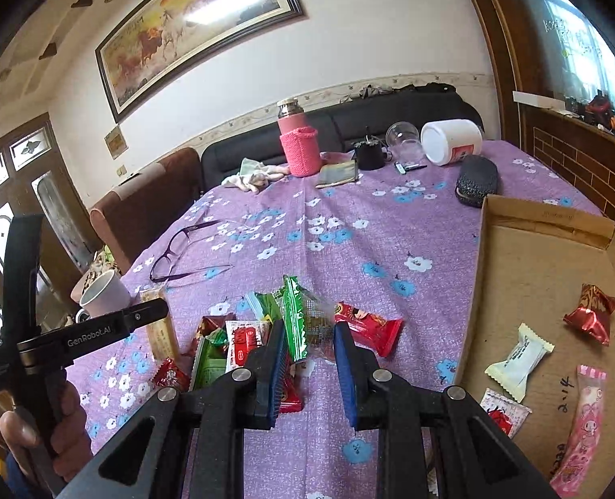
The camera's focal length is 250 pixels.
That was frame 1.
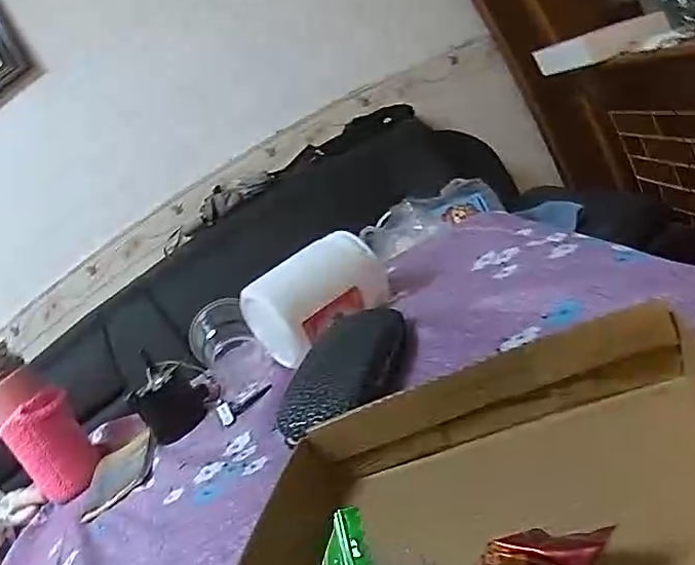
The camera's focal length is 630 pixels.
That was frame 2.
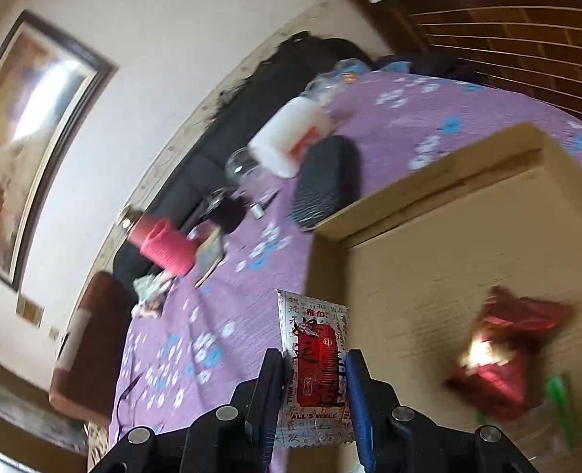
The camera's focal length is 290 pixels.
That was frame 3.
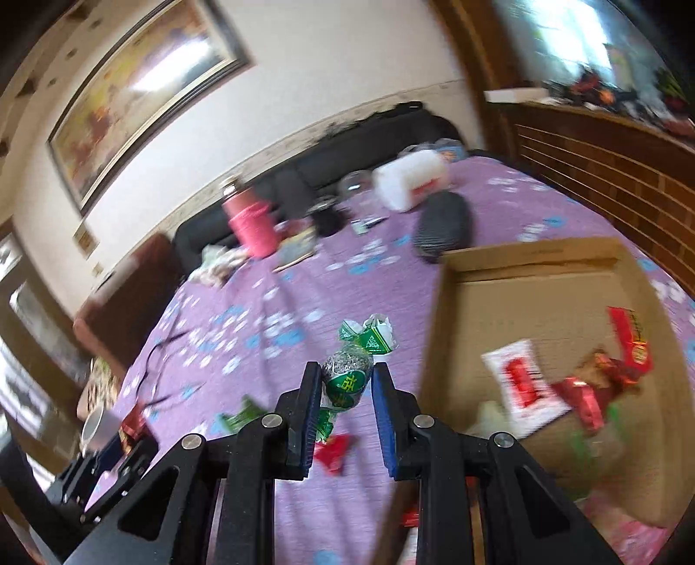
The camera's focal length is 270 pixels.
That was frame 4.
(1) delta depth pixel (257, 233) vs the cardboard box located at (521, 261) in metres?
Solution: Something like 0.30 m.
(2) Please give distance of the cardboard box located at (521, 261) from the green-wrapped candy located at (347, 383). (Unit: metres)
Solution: I'd say 0.22 m.
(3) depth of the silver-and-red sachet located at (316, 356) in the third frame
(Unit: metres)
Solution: Looks like 0.11 m.
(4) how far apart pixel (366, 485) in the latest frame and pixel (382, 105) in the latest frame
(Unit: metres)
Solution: Estimated: 1.73 m.
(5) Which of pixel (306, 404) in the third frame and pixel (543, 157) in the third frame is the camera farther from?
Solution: Farther: pixel (543, 157) in the third frame
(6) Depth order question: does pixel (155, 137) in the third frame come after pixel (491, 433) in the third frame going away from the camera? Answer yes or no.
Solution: yes
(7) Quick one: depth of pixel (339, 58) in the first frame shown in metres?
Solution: 1.24 m or so.
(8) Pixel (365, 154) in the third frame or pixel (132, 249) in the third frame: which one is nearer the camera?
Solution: Pixel (365, 154) in the third frame sits closer.
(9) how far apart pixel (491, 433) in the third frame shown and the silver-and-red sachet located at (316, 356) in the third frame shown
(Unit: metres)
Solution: About 0.08 m.
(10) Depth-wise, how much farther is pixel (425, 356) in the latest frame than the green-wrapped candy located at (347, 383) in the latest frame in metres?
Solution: I'd say 0.07 m.
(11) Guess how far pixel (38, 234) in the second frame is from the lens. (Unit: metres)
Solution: That's 1.68 m.
